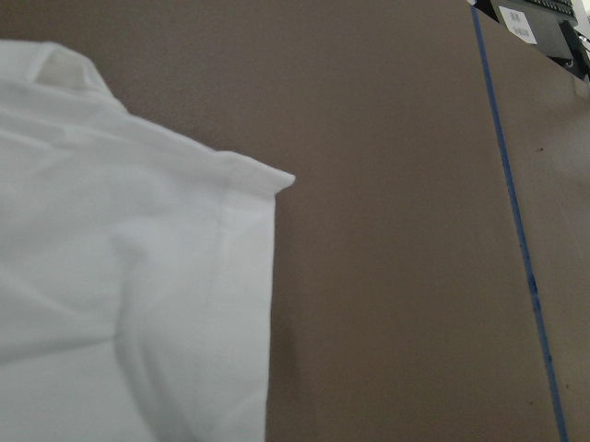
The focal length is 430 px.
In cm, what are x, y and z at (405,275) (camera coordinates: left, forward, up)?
(-6.3, 24.6, -3.2)

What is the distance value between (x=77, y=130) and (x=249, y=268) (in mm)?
87

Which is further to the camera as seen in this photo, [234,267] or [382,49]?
[382,49]

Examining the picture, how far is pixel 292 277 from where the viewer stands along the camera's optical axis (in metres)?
0.20

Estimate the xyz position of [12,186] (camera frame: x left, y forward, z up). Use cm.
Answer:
(9.6, 14.3, 1.1)

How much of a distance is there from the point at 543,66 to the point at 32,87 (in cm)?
51.2

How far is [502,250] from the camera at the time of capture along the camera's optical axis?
1.041 feet

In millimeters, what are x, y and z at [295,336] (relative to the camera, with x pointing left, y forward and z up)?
(0, 192, -53)

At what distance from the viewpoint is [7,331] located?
13.1cm

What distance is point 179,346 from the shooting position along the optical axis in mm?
159

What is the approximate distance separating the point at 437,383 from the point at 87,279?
0.19 m

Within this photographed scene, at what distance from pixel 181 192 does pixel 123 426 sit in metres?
0.09

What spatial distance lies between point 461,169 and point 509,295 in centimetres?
9.6

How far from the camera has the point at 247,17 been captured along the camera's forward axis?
23.1 cm

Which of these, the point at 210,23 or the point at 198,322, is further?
the point at 210,23

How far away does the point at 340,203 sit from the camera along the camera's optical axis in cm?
23.2

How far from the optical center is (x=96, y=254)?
0.15 meters

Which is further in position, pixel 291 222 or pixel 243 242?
pixel 291 222

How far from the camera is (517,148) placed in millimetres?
381

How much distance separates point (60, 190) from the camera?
152 millimetres

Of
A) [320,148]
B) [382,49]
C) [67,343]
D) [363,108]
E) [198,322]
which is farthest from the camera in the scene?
[382,49]

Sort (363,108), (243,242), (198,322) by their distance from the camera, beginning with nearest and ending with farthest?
1. (198,322)
2. (243,242)
3. (363,108)

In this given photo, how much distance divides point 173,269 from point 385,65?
0.21 meters
